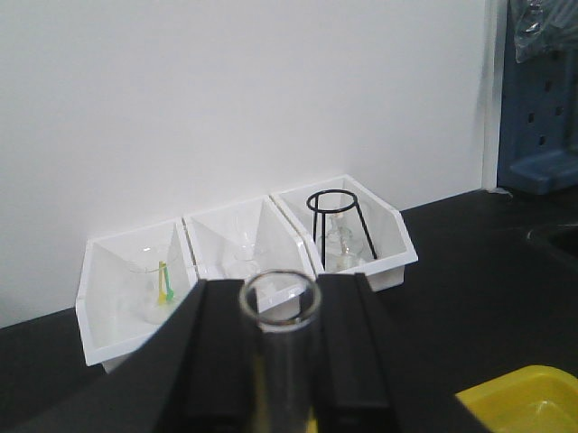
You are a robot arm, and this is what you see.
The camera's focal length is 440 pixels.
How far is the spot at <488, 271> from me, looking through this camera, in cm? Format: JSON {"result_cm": 70.3}
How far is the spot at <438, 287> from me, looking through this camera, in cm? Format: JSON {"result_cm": 68.2}
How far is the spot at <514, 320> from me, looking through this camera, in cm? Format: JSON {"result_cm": 59.8}
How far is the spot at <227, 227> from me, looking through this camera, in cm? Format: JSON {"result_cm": 79.3}
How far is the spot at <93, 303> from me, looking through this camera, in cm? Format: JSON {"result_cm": 60.9}
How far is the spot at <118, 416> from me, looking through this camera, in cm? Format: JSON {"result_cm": 6.5}
